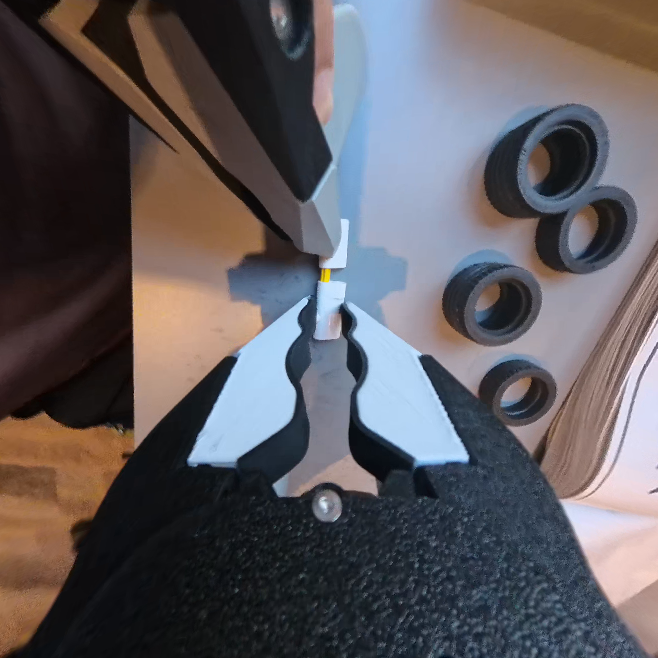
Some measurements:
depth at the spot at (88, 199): 0.146 m
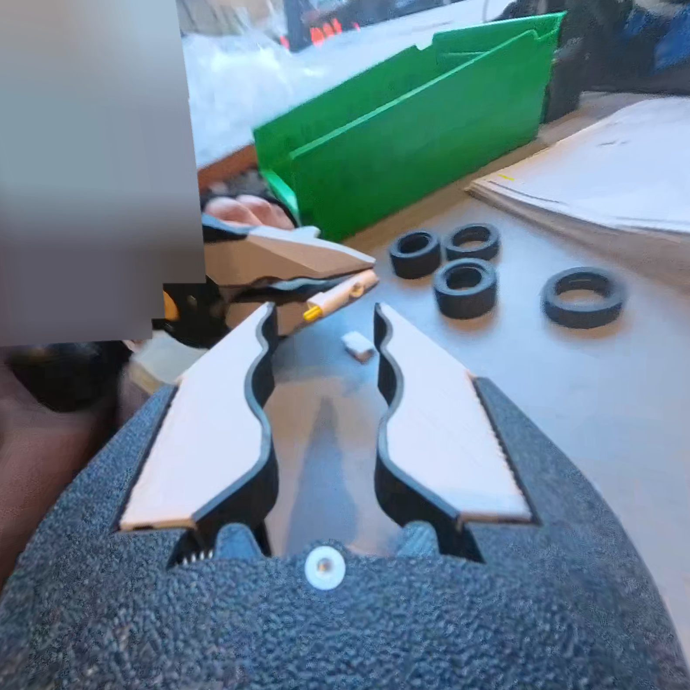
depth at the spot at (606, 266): 0.245 m
